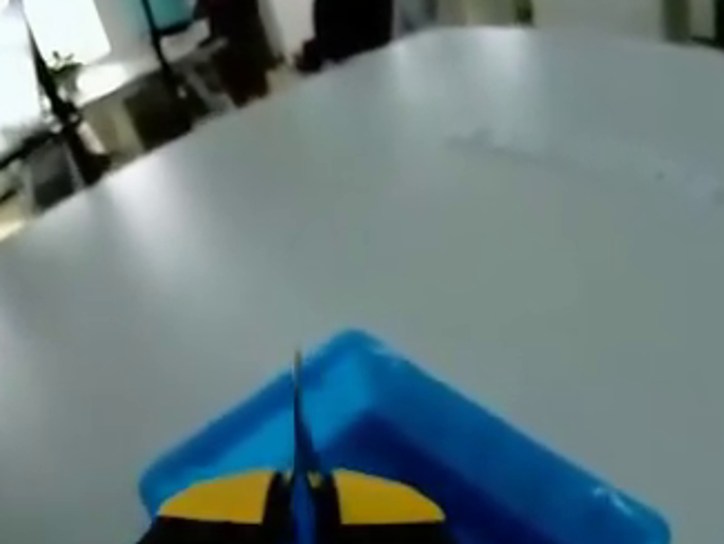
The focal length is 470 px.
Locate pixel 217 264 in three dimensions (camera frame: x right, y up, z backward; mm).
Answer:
(-126, 6, -398)

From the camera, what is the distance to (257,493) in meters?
0.09

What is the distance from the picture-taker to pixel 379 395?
0.22 metres

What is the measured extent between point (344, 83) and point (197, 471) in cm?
74.2

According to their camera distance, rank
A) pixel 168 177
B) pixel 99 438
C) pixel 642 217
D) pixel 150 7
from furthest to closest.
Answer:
pixel 150 7 > pixel 168 177 > pixel 642 217 > pixel 99 438

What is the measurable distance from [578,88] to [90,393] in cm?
66.4

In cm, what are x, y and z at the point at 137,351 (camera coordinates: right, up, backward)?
(-16.6, -6.2, -32.2)

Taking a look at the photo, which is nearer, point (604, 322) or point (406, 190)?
point (604, 322)

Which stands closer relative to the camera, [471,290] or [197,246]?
[471,290]

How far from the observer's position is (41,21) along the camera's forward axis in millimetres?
2726

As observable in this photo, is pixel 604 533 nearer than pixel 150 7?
Yes

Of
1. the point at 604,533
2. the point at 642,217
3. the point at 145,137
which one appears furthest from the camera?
the point at 145,137

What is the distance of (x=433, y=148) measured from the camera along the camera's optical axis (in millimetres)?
496

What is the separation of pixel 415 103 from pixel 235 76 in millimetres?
1903

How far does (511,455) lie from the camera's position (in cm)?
16.6

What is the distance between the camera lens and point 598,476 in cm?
18.9

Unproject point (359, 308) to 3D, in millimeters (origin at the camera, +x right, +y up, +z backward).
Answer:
(-1, -25, -317)

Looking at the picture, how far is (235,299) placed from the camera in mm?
352

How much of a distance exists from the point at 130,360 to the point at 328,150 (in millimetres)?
342

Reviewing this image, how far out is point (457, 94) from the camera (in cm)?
62.1

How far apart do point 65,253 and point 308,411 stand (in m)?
0.43

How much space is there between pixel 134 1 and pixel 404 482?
6.704 feet

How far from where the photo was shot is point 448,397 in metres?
0.18
